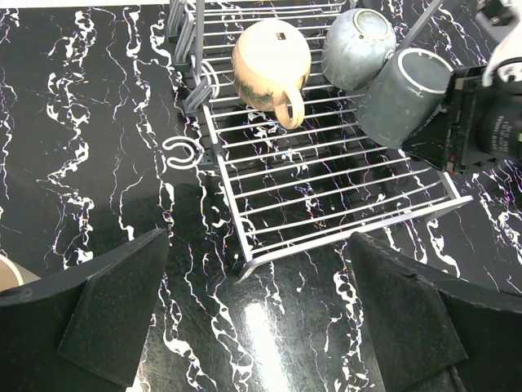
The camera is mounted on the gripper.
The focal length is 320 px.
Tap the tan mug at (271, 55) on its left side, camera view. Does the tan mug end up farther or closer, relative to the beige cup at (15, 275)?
farther
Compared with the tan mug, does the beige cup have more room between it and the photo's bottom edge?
no
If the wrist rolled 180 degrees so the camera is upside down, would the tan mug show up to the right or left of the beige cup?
left
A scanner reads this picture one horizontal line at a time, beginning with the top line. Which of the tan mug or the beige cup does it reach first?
the tan mug
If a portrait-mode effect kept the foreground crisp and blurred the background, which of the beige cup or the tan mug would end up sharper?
the beige cup
